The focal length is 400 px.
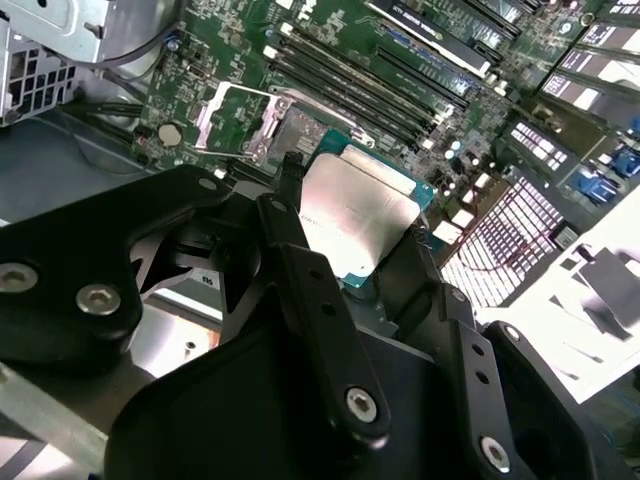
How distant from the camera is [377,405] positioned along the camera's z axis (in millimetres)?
63

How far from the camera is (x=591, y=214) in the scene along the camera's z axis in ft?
0.756

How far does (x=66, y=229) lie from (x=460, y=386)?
81 mm

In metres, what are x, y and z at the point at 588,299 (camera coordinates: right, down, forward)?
(0.310, 0.071, 0.451)

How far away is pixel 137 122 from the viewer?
14.68 inches

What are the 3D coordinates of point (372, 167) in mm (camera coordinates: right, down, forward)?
(19, -24, 136)

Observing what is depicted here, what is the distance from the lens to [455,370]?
0.272ft

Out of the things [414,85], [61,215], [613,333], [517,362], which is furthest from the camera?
[613,333]

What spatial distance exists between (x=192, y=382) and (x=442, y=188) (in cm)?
34.1

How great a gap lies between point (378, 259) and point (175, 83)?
0.895 feet

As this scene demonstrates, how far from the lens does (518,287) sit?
0.843 ft

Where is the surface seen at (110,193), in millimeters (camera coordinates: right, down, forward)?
(-45, -10, 86)

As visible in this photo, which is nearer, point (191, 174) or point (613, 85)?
point (191, 174)

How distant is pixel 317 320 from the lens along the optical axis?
0.074m

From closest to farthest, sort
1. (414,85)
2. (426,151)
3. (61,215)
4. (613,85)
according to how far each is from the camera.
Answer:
(61,215)
(613,85)
(414,85)
(426,151)

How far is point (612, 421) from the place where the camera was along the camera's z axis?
6.118 ft

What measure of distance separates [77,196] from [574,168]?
350 millimetres

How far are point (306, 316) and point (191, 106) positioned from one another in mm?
321

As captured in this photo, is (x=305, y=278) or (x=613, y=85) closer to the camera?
(x=305, y=278)

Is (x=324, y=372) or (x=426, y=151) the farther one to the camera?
(x=426, y=151)

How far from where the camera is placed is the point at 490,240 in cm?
32.3

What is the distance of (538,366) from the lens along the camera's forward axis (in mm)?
99
